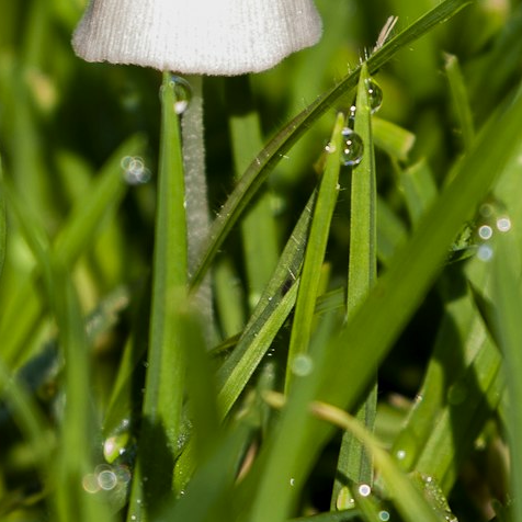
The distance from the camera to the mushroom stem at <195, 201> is 19.4 cm.
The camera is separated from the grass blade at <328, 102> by 18.1 cm.
